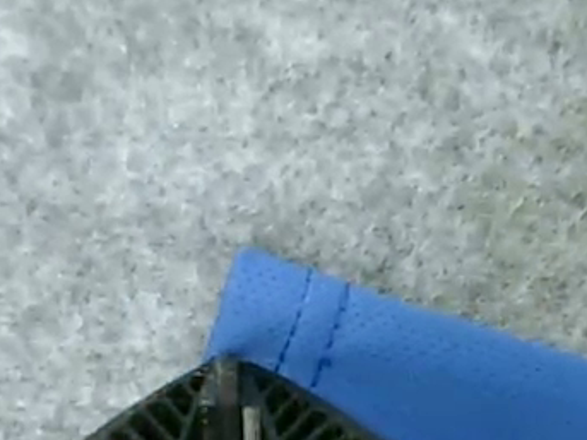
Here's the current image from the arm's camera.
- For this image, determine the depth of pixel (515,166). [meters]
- About 0.141 meters.
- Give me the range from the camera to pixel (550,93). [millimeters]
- About 140 millimeters.
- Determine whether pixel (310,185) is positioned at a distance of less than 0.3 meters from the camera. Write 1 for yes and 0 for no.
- 1
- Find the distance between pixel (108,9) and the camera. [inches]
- About 5.4 inches.
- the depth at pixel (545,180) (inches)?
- About 5.6 inches.
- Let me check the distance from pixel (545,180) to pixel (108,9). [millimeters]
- About 83 millimeters.
